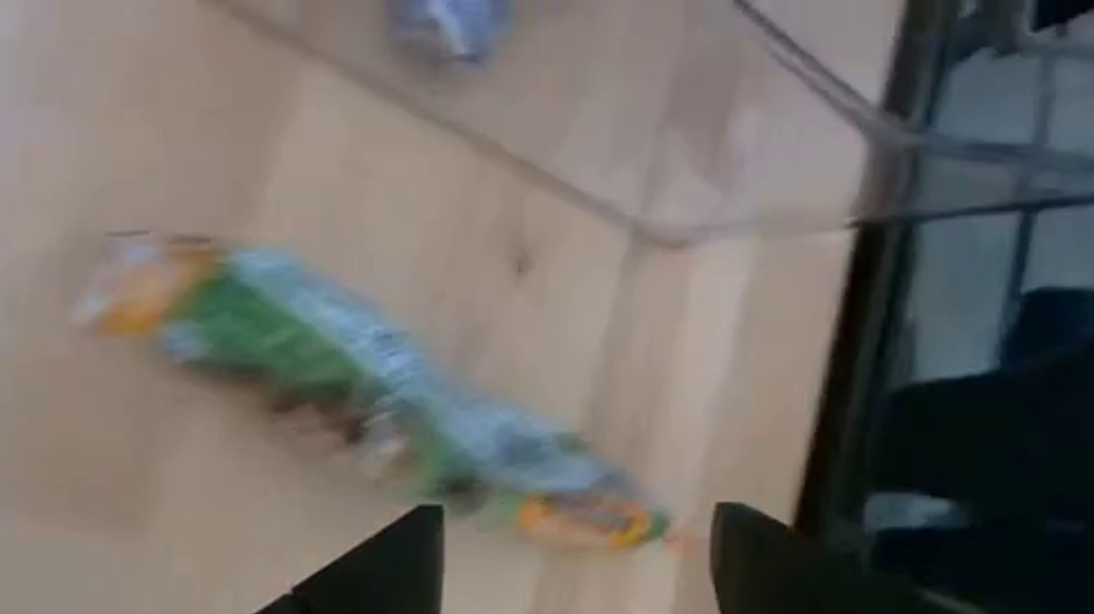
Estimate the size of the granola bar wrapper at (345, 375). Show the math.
Actual span: about 13.0 cm
Endpoints: (111, 249), (649, 539)
Apparent span = sqrt((649 - 111)^2 + (539 - 249)^2) = 611 px
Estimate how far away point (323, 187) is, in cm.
16.2
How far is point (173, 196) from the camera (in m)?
0.147
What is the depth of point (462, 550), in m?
0.180
